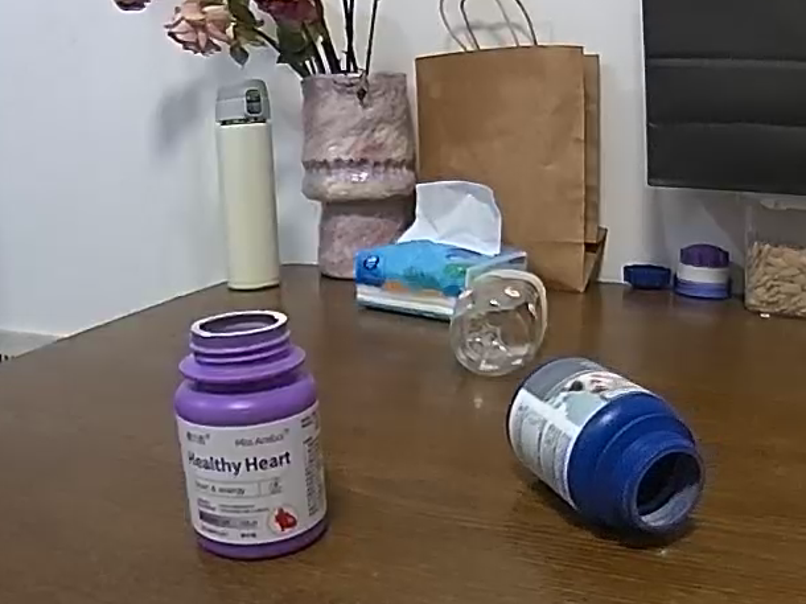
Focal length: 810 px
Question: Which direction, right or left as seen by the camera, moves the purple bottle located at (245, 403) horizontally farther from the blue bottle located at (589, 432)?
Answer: Left

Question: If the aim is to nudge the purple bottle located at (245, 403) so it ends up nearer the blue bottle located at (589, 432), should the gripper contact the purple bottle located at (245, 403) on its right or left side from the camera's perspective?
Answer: Left

